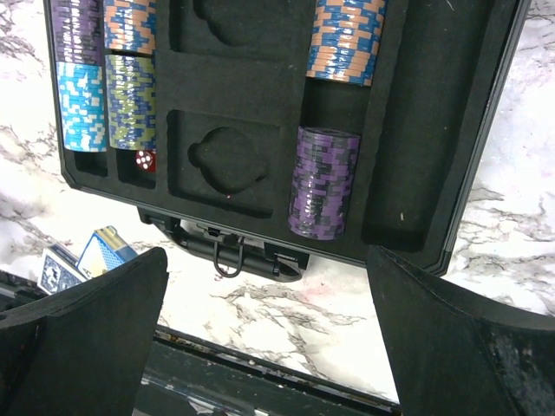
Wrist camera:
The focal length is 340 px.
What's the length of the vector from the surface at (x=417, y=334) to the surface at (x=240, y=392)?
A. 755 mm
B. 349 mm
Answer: B
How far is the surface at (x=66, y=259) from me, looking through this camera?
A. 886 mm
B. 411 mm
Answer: B
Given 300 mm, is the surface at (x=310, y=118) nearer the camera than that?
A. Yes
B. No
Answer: A
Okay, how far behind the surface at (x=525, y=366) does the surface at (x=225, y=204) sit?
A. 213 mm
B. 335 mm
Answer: A
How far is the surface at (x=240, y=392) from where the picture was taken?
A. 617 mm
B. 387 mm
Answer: B
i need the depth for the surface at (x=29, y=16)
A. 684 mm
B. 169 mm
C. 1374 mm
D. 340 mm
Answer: D
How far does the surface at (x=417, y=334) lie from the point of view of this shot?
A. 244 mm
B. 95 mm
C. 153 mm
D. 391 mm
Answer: B
